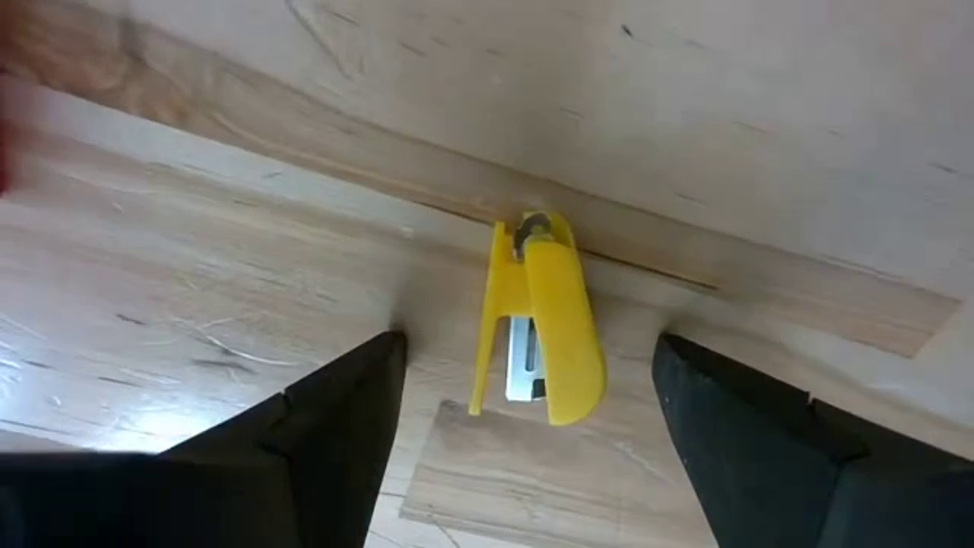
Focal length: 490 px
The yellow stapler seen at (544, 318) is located 31 mm from the end effector's fingertips.
